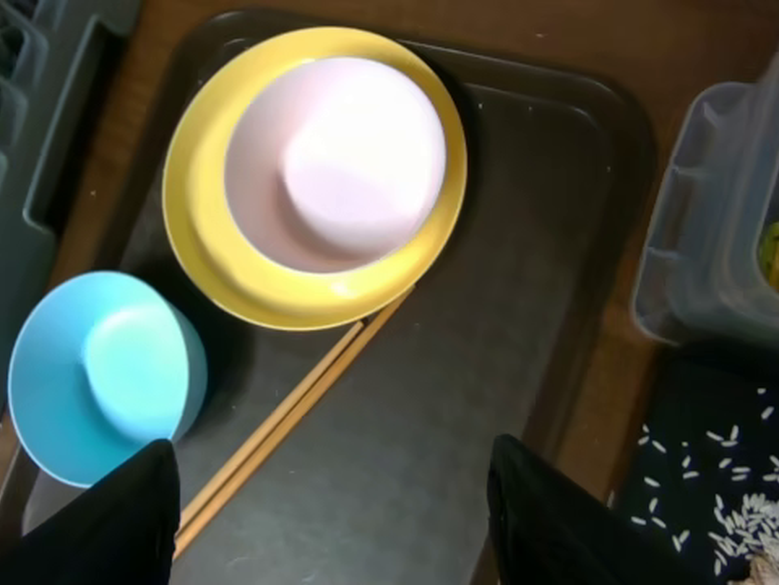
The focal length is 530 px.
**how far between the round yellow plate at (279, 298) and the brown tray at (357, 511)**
About 12.9 cm.

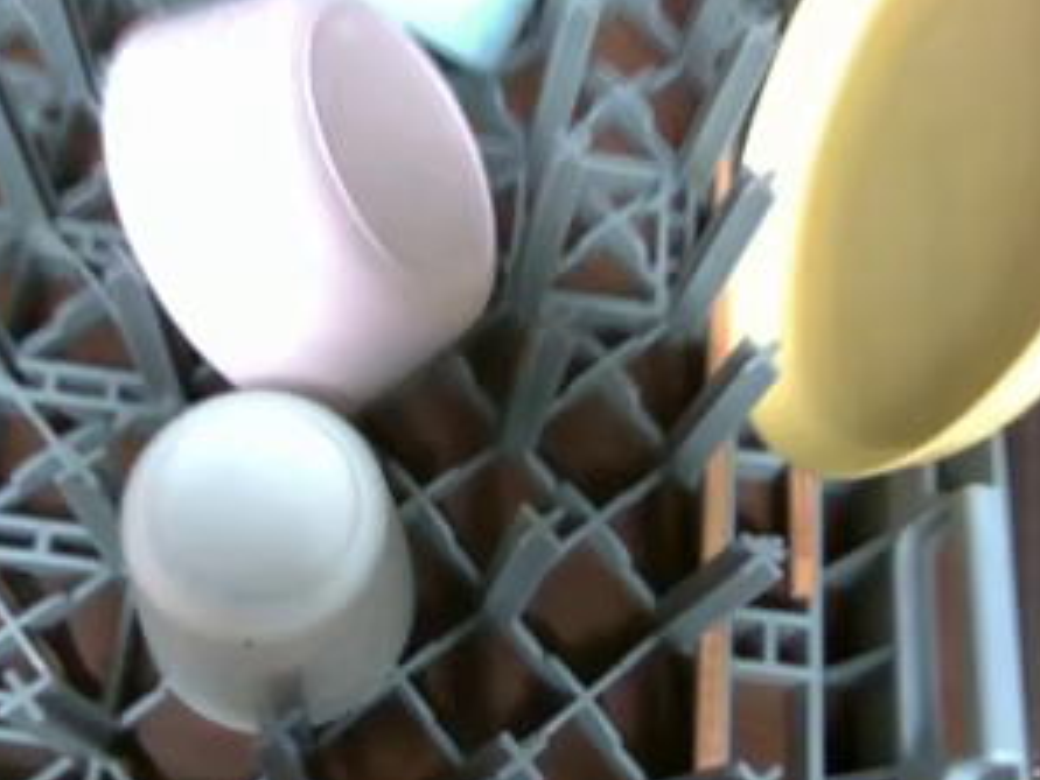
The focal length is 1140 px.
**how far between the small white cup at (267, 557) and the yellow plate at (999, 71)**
About 23.0 cm.

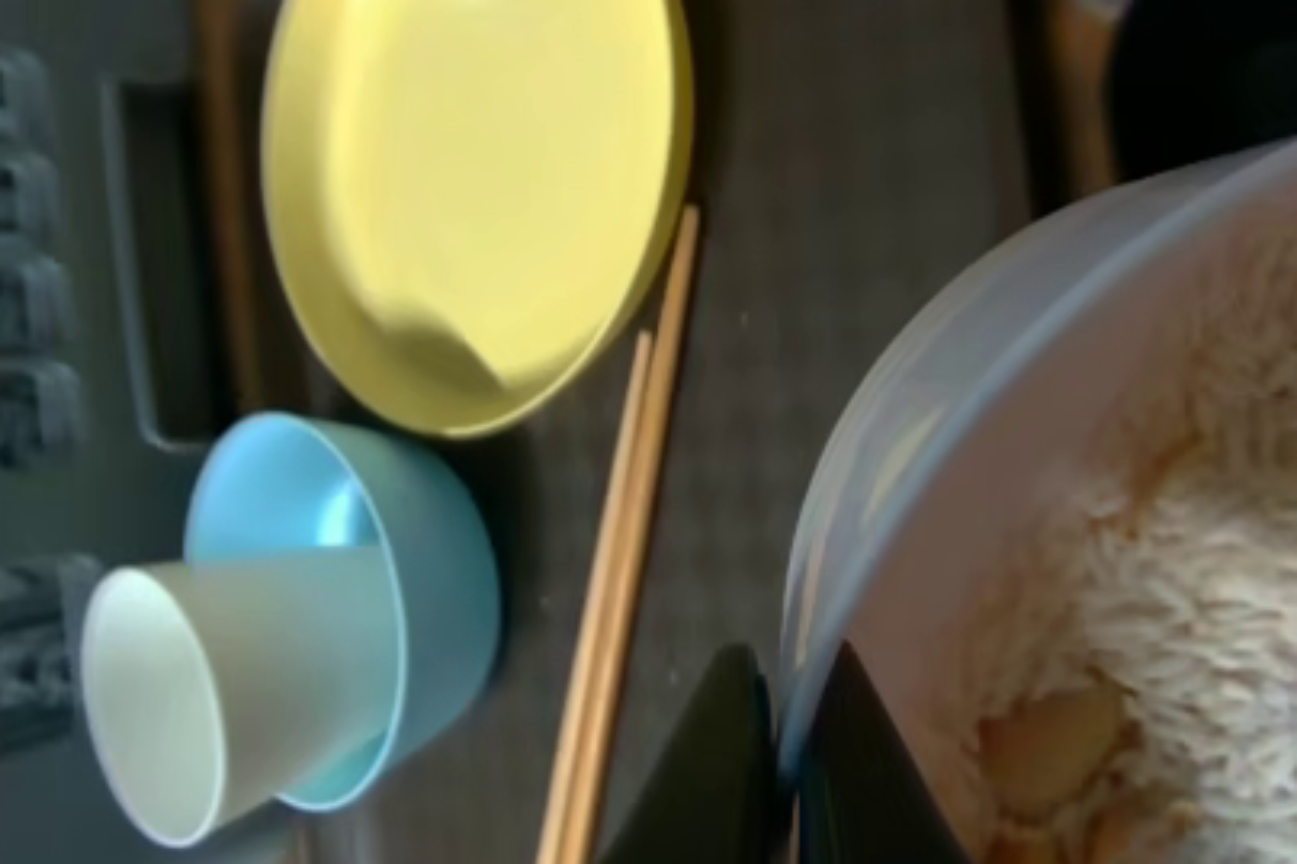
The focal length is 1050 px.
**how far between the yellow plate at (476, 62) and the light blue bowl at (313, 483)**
About 15.2 cm.

